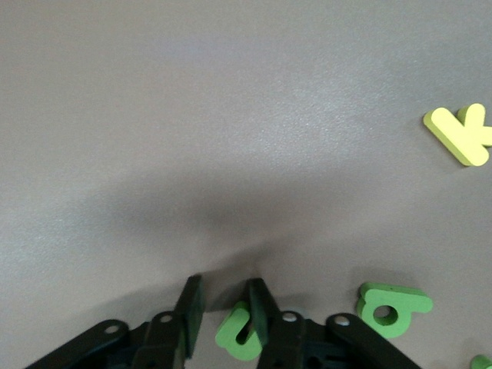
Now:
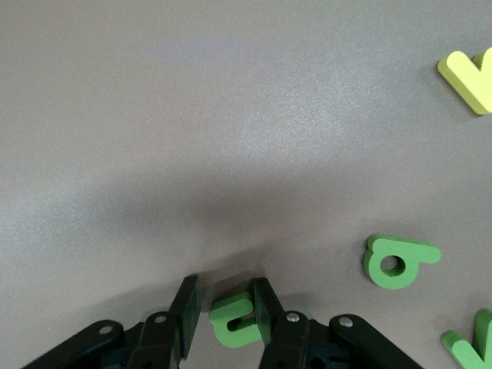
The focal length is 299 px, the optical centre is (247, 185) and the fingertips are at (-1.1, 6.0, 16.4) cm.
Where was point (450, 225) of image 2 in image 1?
[441, 273]
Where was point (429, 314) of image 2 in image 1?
[424, 361]
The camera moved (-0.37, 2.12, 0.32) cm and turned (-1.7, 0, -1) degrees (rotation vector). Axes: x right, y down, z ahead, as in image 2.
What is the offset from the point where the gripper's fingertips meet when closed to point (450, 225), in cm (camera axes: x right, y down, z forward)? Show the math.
In image 1: (441, 273)
Lens distortion: small
Corrected for the turn = (441, 273) rotated by (1.7, 0, 1) degrees = (438, 267)
Shift in y = 267 - 225 = 42 px
Pixels from centre = 267 - 185 = 82 px
Depth = (focal length * move down - pixels from centre * move ahead) / shift = (299 * 2.12 - 82 * 0.32) / 42 = (633.88 - 26.24) / 42 = 607.64 / 42 = 14.5 cm
Right of the camera: about 10.0 cm
Down from the camera: about 2.0 cm
From the fingertips = (right, down, depth) - fingertips = (10.0, 2.0, 14.5) - (-1.1, 6.0, 16.4) = (11.1, -4.0, -1.9) cm
If I closed now, would that point be between the fingertips? no
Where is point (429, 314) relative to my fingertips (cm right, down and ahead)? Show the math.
In image 1: (424, 361)
Lens distortion: small
Corrected for the turn = (424, 361) rotated by (1.7, 0, 1) degrees = (418, 352)
Shift in y = 352 - 314 = 38 px
Pixels from centre = 352 - 185 = 167 px
Depth = (focal length * move down - pixels from centre * move ahead) / shift = (299 * 2.12 - 167 * 0.32) / 38 = (633.88 - 53.44) / 38 = 580.44 / 38 = 15.3 cm
Right of the camera: about 9.5 cm
Down from the camera: about 6.7 cm
From the fingertips = (right, down, depth) - fingertips = (9.5, 6.7, 15.3) - (-1.1, 6.0, 16.4) = (10.6, 0.7, -1.1) cm
If I closed now, would that point be between the fingertips? no
